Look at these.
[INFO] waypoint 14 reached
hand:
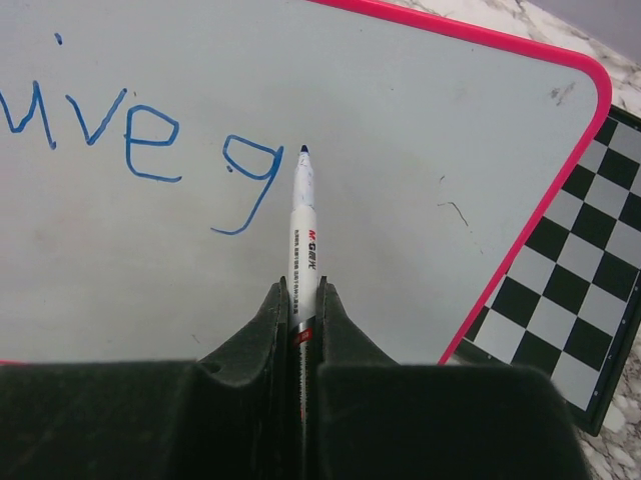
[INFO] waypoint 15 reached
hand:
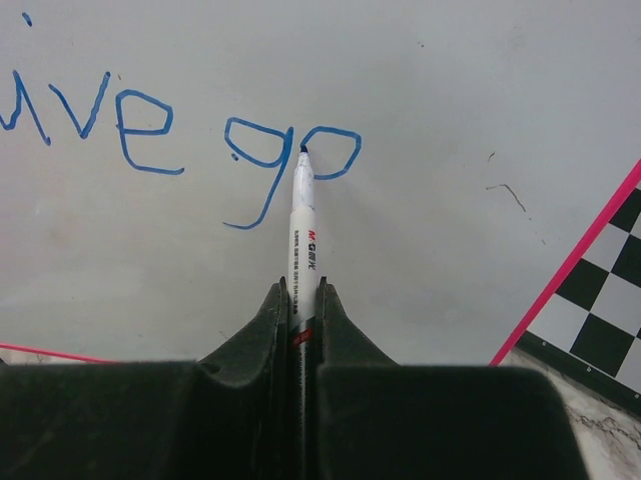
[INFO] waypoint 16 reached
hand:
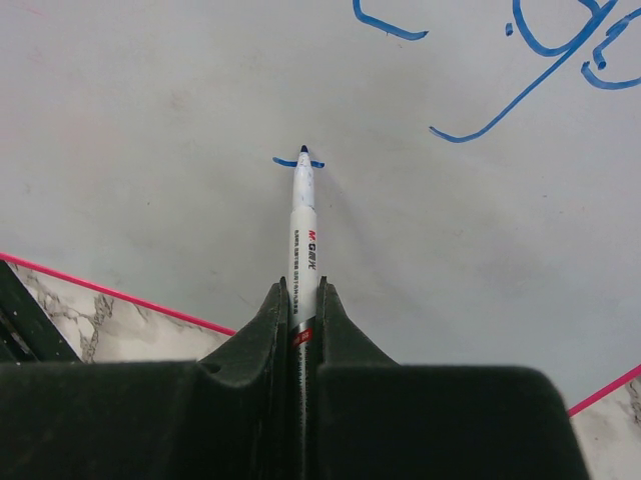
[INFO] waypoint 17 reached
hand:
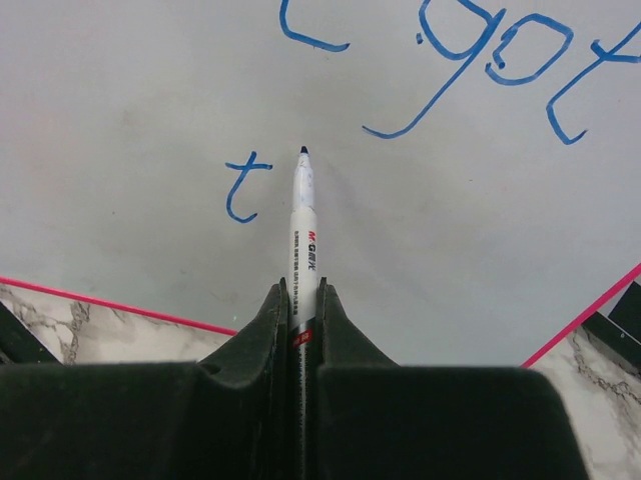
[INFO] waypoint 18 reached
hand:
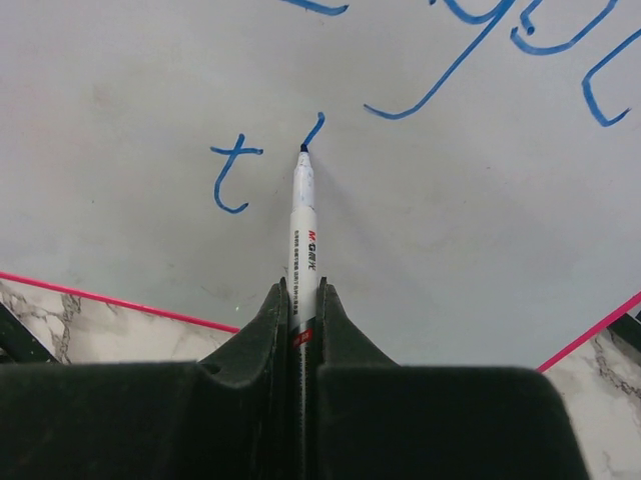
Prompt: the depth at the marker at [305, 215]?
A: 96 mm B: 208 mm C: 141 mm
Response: C: 141 mm

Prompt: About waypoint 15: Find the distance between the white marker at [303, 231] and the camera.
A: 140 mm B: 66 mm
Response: A: 140 mm

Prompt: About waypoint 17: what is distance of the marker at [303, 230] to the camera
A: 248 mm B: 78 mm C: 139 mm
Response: C: 139 mm

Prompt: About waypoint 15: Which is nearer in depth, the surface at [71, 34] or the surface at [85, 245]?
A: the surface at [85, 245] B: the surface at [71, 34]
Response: B: the surface at [71, 34]

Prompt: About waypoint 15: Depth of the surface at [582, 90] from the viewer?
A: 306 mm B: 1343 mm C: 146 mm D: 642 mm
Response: C: 146 mm

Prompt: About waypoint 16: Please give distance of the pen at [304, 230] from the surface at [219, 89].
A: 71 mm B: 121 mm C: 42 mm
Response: A: 71 mm

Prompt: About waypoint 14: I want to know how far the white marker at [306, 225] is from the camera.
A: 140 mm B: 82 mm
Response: A: 140 mm

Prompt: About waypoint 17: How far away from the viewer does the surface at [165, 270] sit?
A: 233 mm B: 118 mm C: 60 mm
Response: A: 233 mm

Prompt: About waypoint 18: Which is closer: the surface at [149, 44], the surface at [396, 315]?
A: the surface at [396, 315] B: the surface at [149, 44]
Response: B: the surface at [149, 44]

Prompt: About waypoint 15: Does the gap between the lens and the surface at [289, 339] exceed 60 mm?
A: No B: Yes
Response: B: Yes

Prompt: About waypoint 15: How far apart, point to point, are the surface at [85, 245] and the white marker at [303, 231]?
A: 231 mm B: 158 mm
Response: B: 158 mm

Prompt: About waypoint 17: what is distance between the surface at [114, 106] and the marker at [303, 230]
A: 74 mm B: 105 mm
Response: B: 105 mm

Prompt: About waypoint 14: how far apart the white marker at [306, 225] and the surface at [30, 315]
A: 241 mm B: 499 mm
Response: A: 241 mm

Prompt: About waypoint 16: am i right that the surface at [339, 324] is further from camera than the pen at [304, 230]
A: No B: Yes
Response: A: No

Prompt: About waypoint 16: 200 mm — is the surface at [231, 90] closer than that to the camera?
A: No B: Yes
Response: B: Yes

